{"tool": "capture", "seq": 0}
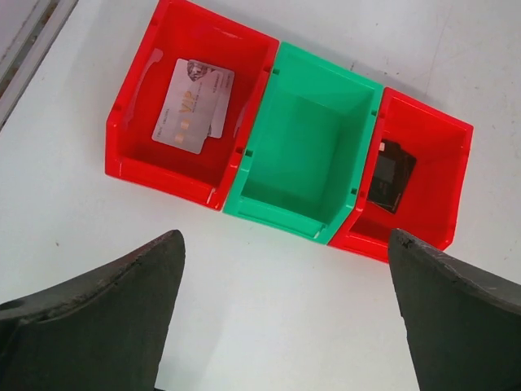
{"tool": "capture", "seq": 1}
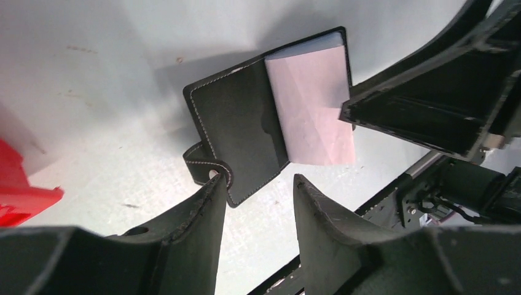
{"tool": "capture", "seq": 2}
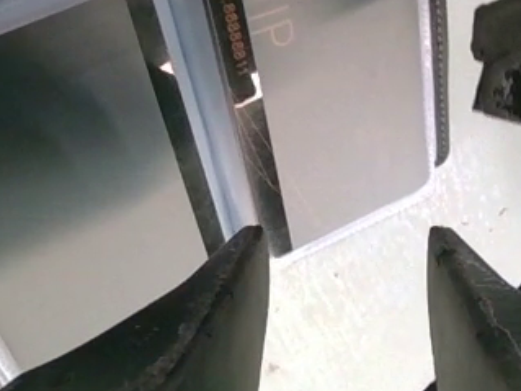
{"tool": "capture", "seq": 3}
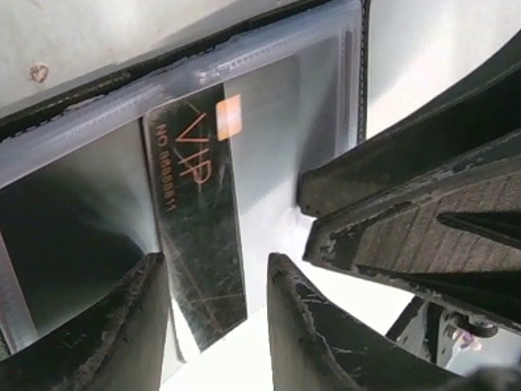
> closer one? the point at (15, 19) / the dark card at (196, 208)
the point at (15, 19)
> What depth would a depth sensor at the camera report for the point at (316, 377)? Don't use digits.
seven centimetres
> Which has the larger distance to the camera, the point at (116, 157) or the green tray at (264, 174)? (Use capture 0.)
the green tray at (264, 174)
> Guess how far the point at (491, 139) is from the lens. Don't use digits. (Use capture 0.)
forty-eight centimetres
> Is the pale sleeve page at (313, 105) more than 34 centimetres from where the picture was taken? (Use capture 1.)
nope
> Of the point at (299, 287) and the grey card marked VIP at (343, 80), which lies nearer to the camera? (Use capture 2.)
the grey card marked VIP at (343, 80)
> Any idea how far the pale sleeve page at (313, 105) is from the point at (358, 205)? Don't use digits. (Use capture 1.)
nineteen centimetres
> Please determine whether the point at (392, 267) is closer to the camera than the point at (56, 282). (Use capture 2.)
nope
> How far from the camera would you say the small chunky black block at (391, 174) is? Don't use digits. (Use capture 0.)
forty-four centimetres
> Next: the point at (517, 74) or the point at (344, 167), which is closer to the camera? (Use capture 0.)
the point at (344, 167)
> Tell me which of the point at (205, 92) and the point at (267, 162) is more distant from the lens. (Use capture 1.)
the point at (267, 162)
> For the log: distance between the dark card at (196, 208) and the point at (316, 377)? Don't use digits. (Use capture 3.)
nine centimetres
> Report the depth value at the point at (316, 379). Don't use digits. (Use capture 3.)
seven centimetres
